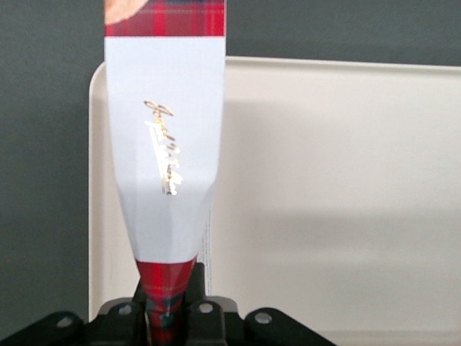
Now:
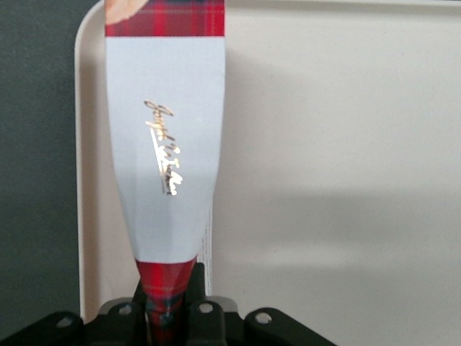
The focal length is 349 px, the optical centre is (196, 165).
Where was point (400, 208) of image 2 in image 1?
[302, 201]
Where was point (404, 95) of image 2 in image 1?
[303, 126]
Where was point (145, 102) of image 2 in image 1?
moved
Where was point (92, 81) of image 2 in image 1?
[97, 113]
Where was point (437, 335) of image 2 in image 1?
[329, 290]
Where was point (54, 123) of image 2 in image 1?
[70, 140]
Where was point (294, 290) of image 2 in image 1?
[230, 256]
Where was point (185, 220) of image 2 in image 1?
moved
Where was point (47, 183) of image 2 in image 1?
[64, 180]
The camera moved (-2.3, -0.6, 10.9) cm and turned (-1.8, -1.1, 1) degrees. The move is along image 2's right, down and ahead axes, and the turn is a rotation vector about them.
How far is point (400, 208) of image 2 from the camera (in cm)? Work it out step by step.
Match in image 1: (302, 201)
Lens distortion: small
With the camera's turn undone = (302, 201) rotated by (1.8, 1.1, -1) degrees = (310, 188)
Disparity in x = 310 - 400 = -90 px
Pixels from centre = 310 - 196 = 114 px
Depth = (focal length * move right - pixels from centre * move ahead) / disparity = (349 * (-2.3) - 114 * 10.9) / (-90) = (-802.7 - 1242.6) / (-90) = -2045.3 / (-90) = 22.7 cm
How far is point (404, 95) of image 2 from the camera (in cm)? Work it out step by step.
Match in image 1: (303, 126)
Lens distortion: small
With the camera's turn undone = (303, 126) rotated by (1.8, 1.1, -1) degrees = (310, 113)
Disparity in x = 310 - 404 = -94 px
Pixels from centre = 310 - 196 = 114 px
Depth = (focal length * move right - pixels from centre * move ahead) / disparity = (349 * (-2.3) - 114 * 10.9) / (-94) = (-802.7 - 1242.6) / (-94) = -2045.3 / (-94) = 21.8 cm
